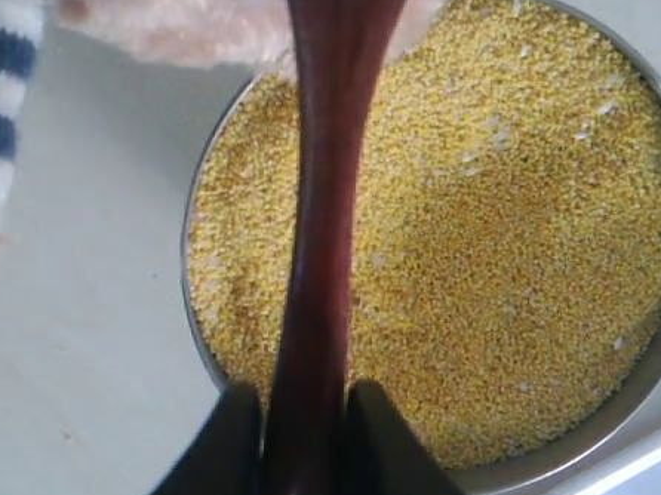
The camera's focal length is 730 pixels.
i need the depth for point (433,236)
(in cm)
23.2 cm from the camera.

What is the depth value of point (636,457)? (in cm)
I'd say 30.9 cm.

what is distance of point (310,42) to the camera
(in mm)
Roughly 99 mm from the viewpoint.

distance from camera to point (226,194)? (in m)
That's 0.203 m.

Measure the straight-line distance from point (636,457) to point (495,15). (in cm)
It's about 20.4 cm.

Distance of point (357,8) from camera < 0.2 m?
yes

